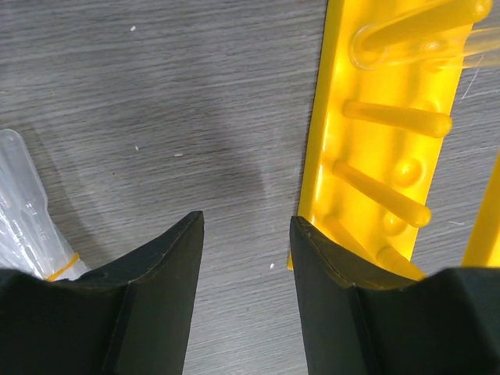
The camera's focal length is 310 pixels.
Along the approach axis only, how far from the fingertips to the yellow rack at (x=375, y=157)? Answer in cm. No need to be exact. Leave out the unit. Don't guess: give 'null' if it isn't shown. 4
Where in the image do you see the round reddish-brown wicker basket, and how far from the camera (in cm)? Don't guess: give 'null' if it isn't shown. null
